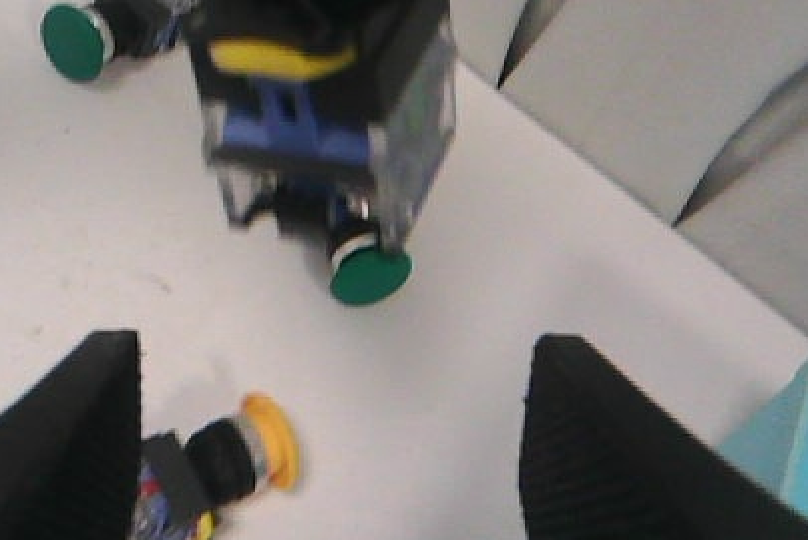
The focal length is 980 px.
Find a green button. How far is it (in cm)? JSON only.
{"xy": [74, 44], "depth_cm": 46.7}
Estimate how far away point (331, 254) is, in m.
0.446
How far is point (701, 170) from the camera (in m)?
0.527
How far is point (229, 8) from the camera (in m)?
0.140
